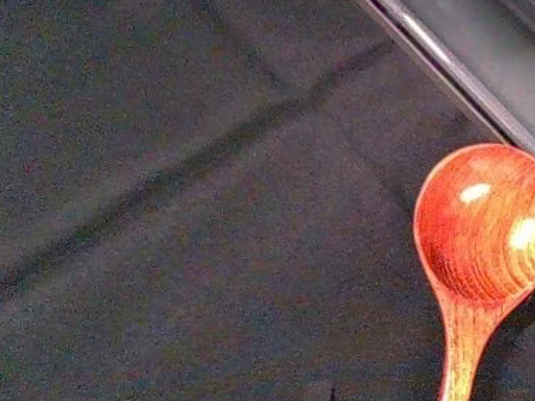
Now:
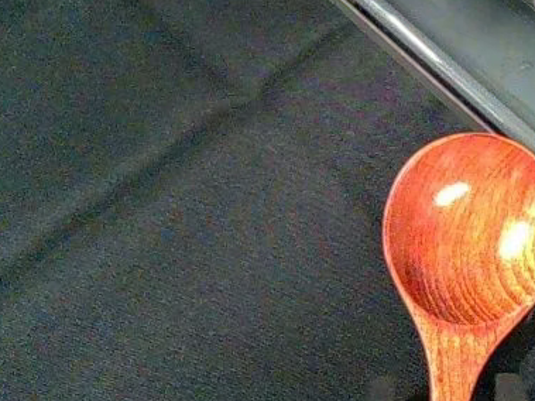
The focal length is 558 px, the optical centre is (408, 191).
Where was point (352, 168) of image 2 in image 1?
[386, 165]
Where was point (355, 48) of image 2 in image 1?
[394, 62]
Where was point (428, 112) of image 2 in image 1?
[452, 121]
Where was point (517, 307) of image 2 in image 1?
[520, 289]
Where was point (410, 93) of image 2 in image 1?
[438, 106]
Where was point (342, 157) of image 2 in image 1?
[378, 155]
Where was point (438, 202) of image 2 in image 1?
[460, 199]
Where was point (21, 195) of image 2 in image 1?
[99, 163]
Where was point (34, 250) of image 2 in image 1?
[110, 211]
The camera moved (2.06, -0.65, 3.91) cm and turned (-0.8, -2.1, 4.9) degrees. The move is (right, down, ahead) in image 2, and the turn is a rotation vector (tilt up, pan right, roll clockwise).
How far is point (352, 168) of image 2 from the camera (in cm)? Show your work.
Match in image 1: (386, 165)
Lens distortion: small
Without the rotation = (386, 165) rotated by (0.8, 2.1, -4.9) degrees = (404, 158)
Shift in x = 404 - 352 = 52 px
Pixels from centre = 404 - 408 = -4 px
Depth = (focal length * move right - pixels from centre * move ahead) / shift = (558 * 2.06 - (-4) * 3.91) / 52 = (1149.48 - (-15.64)) / 52 = 1165.12 / 52 = 22.4 cm
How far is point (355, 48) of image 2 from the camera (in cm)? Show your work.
Match in image 1: (394, 62)
Lens distortion: small
Without the rotation = (394, 62) rotated by (0.8, 2.1, -4.9) degrees = (403, 55)
Shift in x = 403 - 355 = 48 px
Pixels from centre = 403 - 408 = -5 px
Depth = (focal length * move right - pixels from centre * move ahead) / shift = (558 * 2.06 - (-5) * 3.91) / 48 = (1149.48 - (-19.55)) / 48 = 1169.03 / 48 = 24.4 cm
